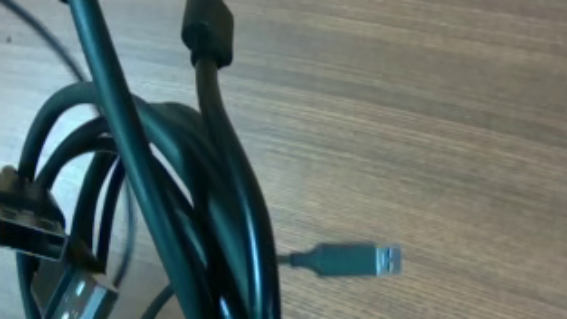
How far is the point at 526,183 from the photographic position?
1.234 feet

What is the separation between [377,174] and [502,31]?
0.450ft

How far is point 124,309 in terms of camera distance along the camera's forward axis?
0.39 m

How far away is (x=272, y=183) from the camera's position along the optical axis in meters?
0.41

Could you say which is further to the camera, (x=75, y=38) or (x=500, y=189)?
(x=75, y=38)

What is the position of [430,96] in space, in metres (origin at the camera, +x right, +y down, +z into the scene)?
(0.101, -0.043, 0.414)

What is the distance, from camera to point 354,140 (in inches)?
16.19

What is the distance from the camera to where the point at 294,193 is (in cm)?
40.3

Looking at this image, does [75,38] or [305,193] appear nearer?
[305,193]

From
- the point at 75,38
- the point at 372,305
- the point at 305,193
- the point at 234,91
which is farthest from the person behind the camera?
the point at 75,38

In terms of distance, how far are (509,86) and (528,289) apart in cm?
13.8

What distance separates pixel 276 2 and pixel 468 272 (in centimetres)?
25.3

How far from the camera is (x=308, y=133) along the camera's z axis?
42.0 centimetres

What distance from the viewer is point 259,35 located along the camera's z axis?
0.46 meters

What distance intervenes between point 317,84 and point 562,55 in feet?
0.55

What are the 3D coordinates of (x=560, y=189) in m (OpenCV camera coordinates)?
(0.172, 0.019, 0.371)

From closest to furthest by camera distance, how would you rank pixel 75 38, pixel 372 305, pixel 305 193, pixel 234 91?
1. pixel 372 305
2. pixel 305 193
3. pixel 234 91
4. pixel 75 38

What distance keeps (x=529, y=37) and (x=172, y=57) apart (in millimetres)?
264

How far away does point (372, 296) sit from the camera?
365 mm

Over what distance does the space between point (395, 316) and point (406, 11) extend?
224 mm

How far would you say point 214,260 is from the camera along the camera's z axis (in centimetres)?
9.2

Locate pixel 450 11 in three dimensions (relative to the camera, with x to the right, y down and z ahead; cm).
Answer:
(12.1, -10.7, 43.8)

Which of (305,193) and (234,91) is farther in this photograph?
(234,91)
